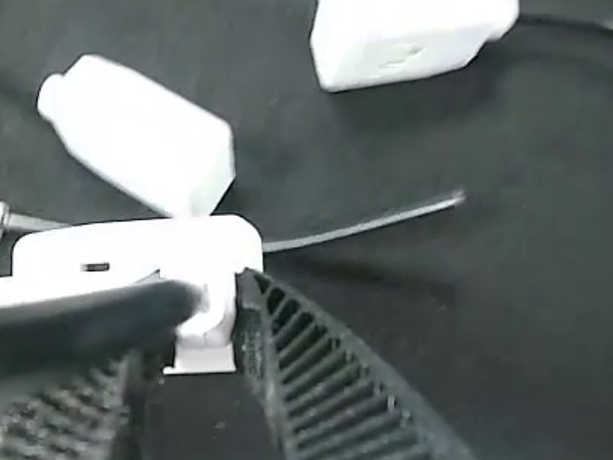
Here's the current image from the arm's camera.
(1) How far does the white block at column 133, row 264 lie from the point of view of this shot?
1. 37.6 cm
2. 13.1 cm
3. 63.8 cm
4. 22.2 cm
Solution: 2
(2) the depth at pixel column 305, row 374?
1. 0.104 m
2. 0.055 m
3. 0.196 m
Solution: 1
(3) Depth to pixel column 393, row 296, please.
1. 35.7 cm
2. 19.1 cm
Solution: 2
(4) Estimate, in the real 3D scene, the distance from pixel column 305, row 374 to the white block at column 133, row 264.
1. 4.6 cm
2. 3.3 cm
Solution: 1
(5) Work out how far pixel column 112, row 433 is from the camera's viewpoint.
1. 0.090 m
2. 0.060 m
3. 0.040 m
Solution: 1
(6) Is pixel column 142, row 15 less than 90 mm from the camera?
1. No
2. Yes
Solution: 1
